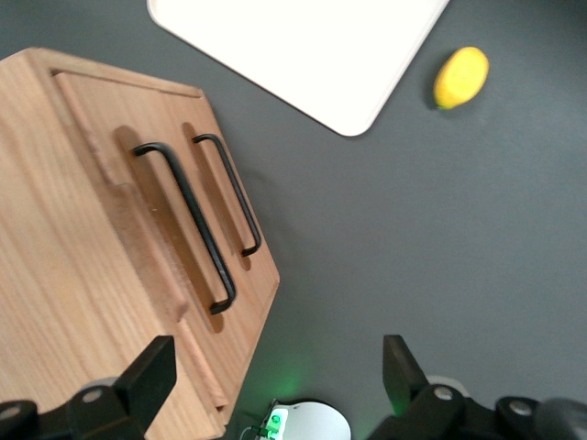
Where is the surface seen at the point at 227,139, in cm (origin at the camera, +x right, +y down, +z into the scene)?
(-11.5, -13.0, 57.2)

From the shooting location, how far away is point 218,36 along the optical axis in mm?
526

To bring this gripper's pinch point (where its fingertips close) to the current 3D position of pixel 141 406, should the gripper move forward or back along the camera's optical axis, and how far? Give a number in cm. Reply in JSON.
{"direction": "back", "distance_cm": 4.1}

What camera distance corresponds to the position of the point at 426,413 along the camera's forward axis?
88 mm

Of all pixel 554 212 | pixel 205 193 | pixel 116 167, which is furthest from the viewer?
pixel 554 212

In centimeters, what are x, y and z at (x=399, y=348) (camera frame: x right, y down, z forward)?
(3.6, 4.5, 12.3)

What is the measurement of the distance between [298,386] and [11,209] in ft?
1.906

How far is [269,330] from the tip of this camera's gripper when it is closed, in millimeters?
531

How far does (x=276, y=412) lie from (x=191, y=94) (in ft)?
1.957

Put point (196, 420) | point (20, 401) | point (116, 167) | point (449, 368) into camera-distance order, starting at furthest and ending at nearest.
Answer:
point (449, 368), point (196, 420), point (116, 167), point (20, 401)

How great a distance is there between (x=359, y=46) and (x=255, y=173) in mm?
247

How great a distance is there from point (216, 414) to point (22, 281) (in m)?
0.197

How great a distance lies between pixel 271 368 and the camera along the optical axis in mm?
685

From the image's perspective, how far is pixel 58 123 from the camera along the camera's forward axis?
0.811 ft

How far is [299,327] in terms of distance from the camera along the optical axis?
2.140 ft

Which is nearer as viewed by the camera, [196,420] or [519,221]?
[196,420]

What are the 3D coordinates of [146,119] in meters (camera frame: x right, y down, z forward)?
(-0.150, -0.100, 0.349)

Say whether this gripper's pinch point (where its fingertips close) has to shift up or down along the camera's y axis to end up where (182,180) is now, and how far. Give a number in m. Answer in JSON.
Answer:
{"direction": "up", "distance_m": 0.088}

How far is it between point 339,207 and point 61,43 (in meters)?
0.520

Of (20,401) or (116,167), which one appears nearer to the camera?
(20,401)

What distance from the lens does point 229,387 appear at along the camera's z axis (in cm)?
33.2

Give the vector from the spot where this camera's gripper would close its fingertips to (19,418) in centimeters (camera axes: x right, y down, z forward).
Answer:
(-6.3, -0.1, -6.3)

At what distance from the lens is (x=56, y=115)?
24.7 centimetres

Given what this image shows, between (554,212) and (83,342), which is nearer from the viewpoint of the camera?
(83,342)

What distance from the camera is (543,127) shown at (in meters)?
0.509

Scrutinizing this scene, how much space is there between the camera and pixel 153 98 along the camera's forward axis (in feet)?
1.252

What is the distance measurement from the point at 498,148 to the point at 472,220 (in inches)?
4.51
